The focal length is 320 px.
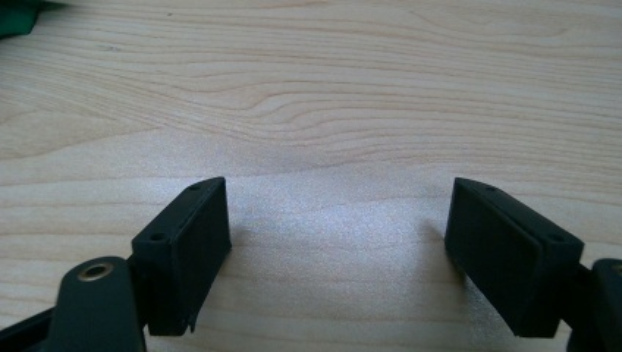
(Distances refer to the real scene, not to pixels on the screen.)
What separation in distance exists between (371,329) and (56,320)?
74 mm

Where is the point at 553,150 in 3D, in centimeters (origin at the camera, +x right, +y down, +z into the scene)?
(9.3, -1.0, 12.0)

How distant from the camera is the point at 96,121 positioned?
0.421 feet

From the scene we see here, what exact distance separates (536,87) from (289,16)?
118 millimetres

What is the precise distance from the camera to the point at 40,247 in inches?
4.04

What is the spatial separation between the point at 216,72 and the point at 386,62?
3.02 inches

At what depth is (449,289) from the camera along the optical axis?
0.314 ft

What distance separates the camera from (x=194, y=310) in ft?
0.23

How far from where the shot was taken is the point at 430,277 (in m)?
0.10

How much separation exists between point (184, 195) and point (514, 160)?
4.52 inches

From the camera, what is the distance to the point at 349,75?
0.14m

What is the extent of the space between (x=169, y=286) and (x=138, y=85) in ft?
0.35

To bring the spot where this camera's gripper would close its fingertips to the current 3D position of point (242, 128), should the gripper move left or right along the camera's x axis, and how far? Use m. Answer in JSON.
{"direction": "left", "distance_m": 0.035}

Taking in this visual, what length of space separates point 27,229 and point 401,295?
124 mm

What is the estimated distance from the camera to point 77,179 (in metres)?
0.12

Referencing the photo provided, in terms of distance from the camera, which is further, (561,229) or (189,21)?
(189,21)

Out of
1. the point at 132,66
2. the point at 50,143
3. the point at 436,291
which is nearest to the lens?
the point at 436,291

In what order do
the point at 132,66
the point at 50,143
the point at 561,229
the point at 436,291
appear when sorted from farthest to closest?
the point at 132,66 → the point at 50,143 → the point at 436,291 → the point at 561,229

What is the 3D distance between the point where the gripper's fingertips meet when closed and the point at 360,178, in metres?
0.01

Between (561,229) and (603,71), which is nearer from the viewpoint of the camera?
(561,229)

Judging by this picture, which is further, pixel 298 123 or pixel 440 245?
pixel 298 123

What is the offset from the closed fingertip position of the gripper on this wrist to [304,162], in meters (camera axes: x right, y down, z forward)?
(-0.011, -0.014, 0.006)

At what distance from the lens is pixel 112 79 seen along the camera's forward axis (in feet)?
0.46

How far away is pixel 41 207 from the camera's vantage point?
0.359 feet

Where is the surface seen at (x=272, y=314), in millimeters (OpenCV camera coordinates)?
(-11, 40, 93)

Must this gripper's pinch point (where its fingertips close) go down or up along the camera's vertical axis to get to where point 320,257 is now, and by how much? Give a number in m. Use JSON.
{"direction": "down", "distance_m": 0.017}

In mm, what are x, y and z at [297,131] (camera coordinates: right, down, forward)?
(-5, -18, 125)
